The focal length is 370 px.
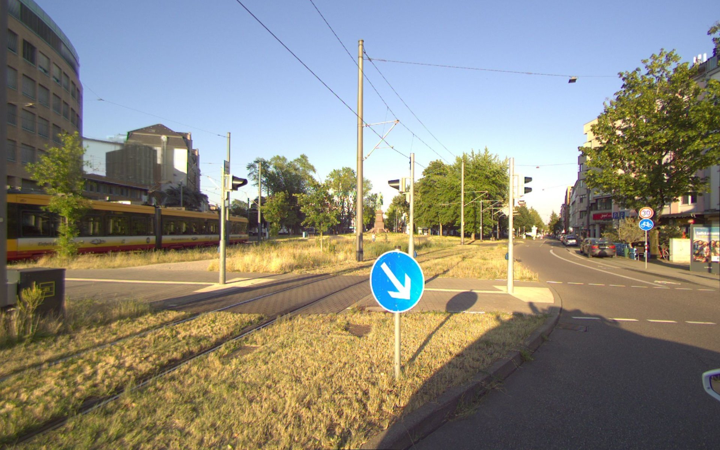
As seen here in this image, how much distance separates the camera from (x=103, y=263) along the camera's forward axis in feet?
46.7

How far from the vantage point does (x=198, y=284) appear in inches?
377

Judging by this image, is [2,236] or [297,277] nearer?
[2,236]

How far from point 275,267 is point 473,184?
5677 centimetres

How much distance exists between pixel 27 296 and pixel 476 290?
8908 millimetres

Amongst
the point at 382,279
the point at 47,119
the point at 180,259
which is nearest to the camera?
the point at 382,279

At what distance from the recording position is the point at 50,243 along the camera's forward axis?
61.1ft

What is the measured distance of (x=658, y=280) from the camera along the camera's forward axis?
13525mm

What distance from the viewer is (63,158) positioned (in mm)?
15525

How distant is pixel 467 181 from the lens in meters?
64.7

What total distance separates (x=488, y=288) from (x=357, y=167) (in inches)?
447

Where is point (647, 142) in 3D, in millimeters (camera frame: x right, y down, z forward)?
(21482, -6167, 27876)

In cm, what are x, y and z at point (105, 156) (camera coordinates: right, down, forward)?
(-4713, -1255, 6758)

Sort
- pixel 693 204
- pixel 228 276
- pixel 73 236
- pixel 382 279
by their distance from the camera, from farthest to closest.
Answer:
pixel 693 204, pixel 73 236, pixel 228 276, pixel 382 279

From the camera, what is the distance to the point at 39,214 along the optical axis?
67.6ft

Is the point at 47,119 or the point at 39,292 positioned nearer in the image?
the point at 39,292

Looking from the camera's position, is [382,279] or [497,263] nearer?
[382,279]

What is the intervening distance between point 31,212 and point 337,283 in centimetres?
2017

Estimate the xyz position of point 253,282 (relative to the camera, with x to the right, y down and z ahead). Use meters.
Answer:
(-2.98, 1.45, 10.10)

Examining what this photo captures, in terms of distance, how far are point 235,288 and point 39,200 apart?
51.5ft

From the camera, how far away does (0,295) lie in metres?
4.91

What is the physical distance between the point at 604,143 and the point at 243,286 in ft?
95.9

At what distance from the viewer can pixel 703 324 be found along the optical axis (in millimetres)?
6515
